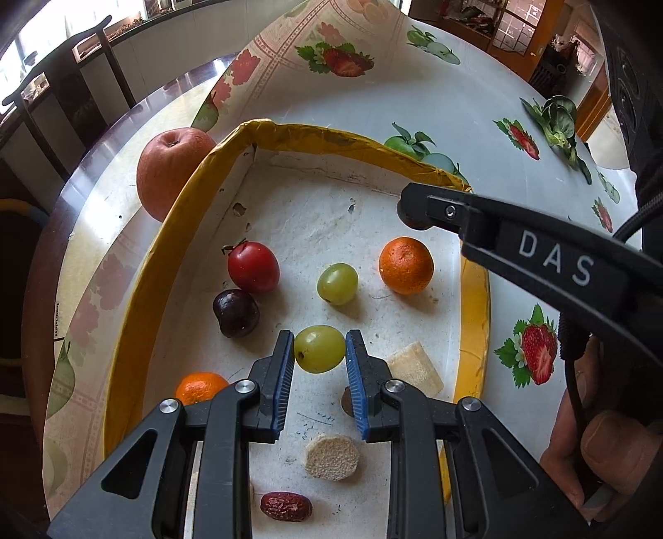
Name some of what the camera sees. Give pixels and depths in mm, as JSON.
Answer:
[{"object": "green grape", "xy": [319, 349], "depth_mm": 114}, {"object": "apple", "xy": [172, 168], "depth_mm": 134}, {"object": "yellow-rimmed tray", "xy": [174, 232], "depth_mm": 131}]

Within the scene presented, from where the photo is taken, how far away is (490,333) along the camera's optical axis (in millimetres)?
162

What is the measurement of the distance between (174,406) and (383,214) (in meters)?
0.18

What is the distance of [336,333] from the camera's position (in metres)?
0.12

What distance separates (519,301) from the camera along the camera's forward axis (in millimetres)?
173

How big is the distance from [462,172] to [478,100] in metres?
0.15

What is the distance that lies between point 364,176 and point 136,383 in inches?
8.49

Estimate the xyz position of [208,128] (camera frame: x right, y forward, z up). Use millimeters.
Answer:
(-108, 204, 140)

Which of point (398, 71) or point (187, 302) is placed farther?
point (398, 71)

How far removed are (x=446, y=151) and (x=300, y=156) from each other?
145 millimetres

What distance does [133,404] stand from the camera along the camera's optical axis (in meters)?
0.10

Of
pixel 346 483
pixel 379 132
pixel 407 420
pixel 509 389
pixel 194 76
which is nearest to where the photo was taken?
pixel 407 420

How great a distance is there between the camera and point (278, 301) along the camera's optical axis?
6.36 inches

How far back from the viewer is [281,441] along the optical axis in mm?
127

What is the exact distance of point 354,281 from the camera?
0.15 metres

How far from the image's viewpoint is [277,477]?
4.58 inches

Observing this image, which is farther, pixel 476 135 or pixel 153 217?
pixel 476 135

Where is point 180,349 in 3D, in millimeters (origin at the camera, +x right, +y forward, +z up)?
(-90, 143, -50)
